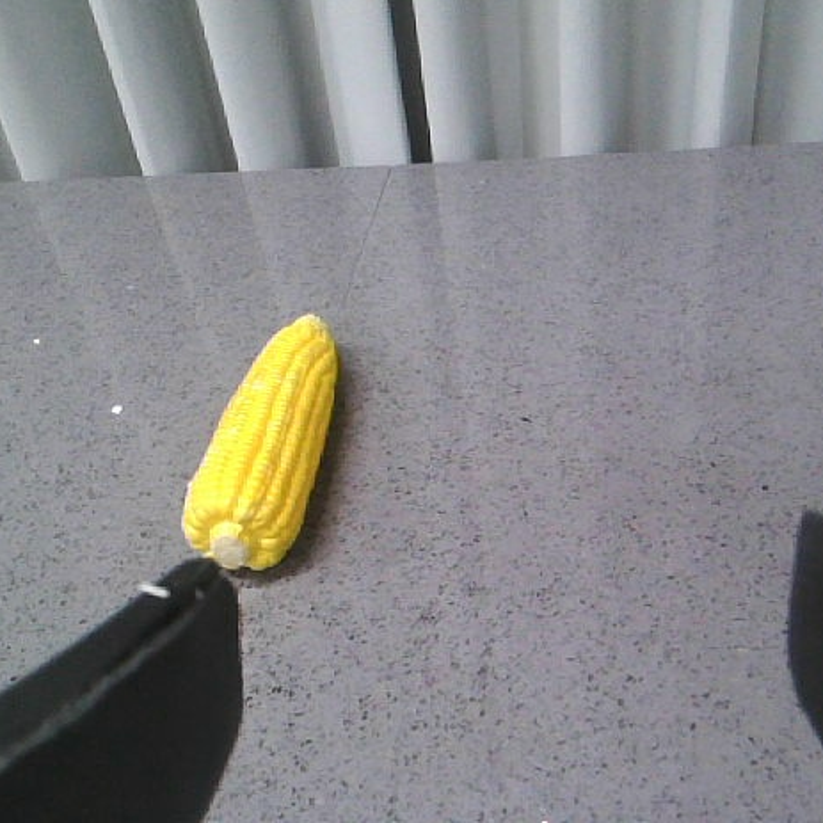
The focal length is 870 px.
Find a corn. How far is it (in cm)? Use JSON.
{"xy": [249, 489], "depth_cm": 36.6}
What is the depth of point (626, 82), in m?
0.746
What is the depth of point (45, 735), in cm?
7.4
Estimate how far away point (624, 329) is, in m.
0.529
